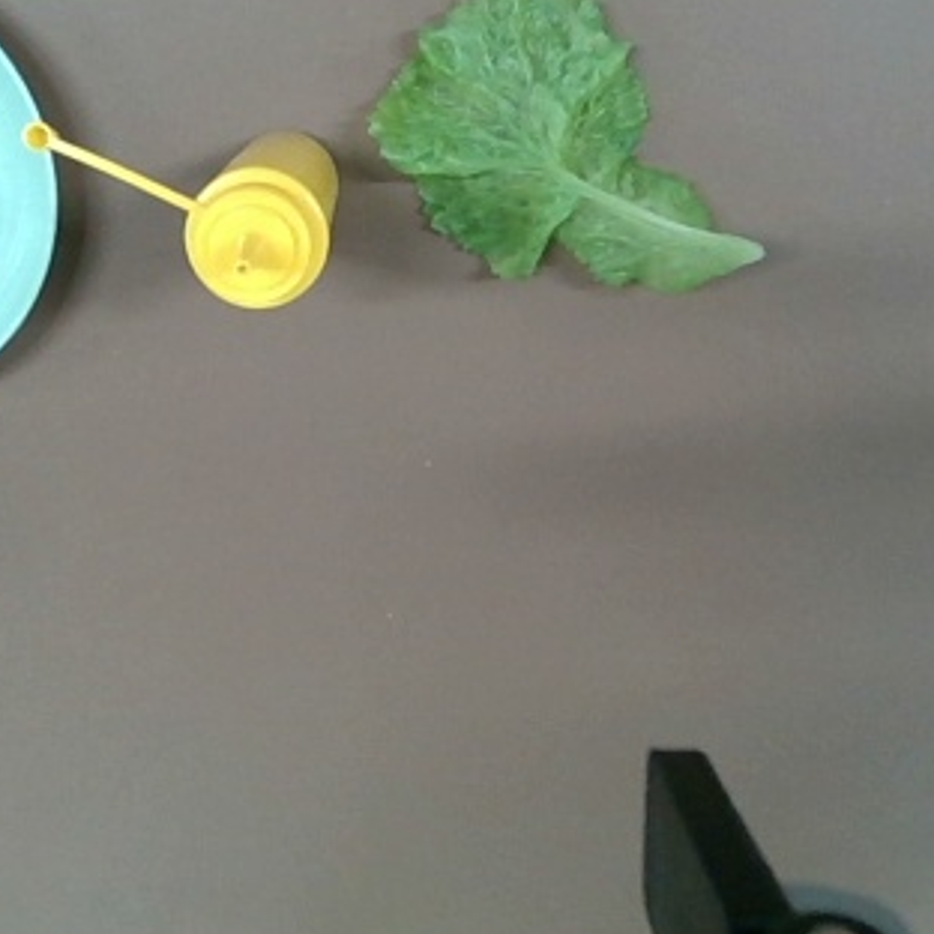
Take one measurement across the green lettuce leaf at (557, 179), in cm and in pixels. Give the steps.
True size ≈ 14.0 cm
Opposite edges: (450, 12), (625, 284)
Apparent size = √((625 - 450)² + (284 - 12)²) = 323 px
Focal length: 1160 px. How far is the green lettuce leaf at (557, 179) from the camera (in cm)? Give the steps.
Depth = focal length · true size / apparent size = 1160 · 14.0 / 323 = 50.3 cm
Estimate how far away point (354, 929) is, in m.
0.631
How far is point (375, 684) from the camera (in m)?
0.589
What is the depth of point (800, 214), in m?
0.524
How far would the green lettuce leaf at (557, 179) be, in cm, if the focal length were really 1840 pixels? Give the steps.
Depth = focal length · true size / apparent size = 1840 · 14.0 / 323 = 79.8 cm
